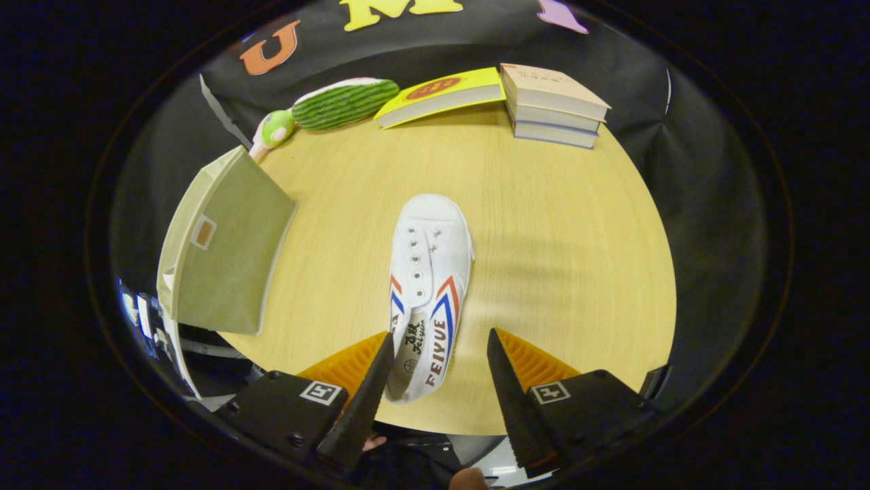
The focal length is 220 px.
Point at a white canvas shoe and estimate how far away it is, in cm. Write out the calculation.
Location: (433, 250)
Opposite edges: (390, 297), (463, 300)
Size in pixels = √((463 - 390)² + (300 - 297)²) = 73 px
True size ≈ 6.4 cm
Distance from the camera = focal length × true size / size in pixels = 220 × 6.4 / 73 = 19.3 cm
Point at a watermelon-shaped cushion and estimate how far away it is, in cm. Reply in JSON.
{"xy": [345, 101], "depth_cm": 34.6}
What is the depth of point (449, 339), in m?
0.174
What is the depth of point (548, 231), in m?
0.244
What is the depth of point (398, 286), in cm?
18.8
